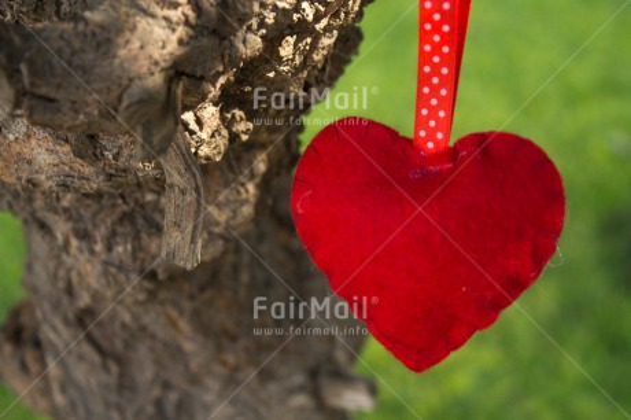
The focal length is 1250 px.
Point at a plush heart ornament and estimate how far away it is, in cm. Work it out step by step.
Pixel: (425, 231)
Opposite edges: (294, 209), (554, 250)
Apparent size = √((554 − 294)² + (250 − 209)²) = 263 px
Physical size ≈ 8.8 cm
Depth = focal length × physical size / apparent size = 1250 × 8.8 / 263 = 41.8 cm
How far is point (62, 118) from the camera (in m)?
0.367
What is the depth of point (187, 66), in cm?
38.1
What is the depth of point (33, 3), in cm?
40.5
